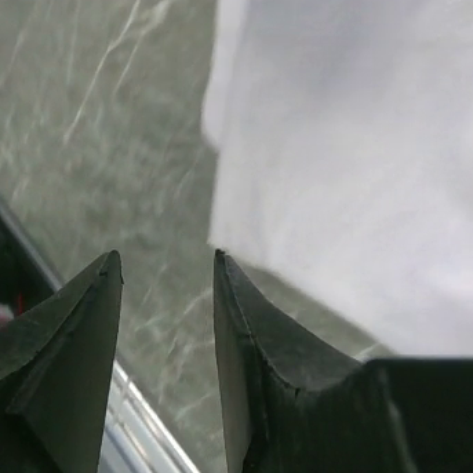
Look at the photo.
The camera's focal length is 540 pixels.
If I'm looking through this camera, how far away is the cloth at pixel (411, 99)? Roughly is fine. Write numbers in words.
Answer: Twenty-one centimetres
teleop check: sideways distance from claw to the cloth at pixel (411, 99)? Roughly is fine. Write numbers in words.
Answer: Nine centimetres to the right
